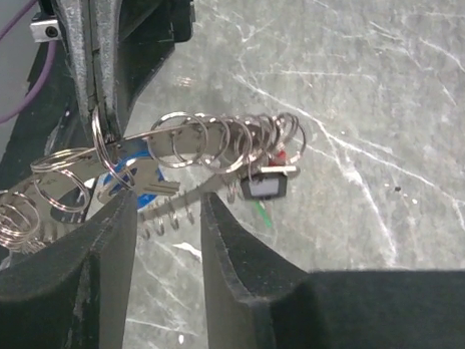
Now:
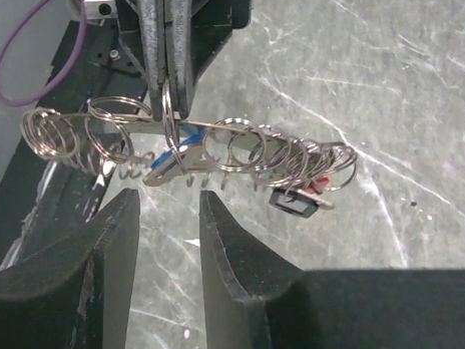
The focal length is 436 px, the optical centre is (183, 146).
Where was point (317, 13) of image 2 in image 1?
[287, 7]
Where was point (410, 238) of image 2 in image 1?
[397, 223]
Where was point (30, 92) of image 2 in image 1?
[7, 110]
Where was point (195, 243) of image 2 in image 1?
[184, 246]
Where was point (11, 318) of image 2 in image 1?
on the gripper
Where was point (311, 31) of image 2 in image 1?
[282, 25]
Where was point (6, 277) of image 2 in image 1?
on the gripper
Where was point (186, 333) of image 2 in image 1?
[181, 338]
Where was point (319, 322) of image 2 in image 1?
on the gripper
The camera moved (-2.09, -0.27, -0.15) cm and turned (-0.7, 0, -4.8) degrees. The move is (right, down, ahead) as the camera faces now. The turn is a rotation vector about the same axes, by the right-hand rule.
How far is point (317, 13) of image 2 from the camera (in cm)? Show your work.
In image 1: (287, 7)
Lens distortion: small
Corrected for the turn = (287, 7) rotated by (0.7, 0, 4.8) degrees = (299, 10)
Parallax in x = 299 - 317 = -18 px
Pixels from centre = 299 - 183 = 116 px
Depth = (focal length · move right - pixels from centre · move ahead) / parallax = (436 · (-2.09) - 116 · (-0.15)) / (-18) = (-911.24 - (-17.4)) / (-18) = -893.84 / (-18) = 49.7 cm
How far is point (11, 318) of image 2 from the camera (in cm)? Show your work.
In image 1: it moves with the camera, so can't triangulate
Depth by eye ≈ 4.5 cm
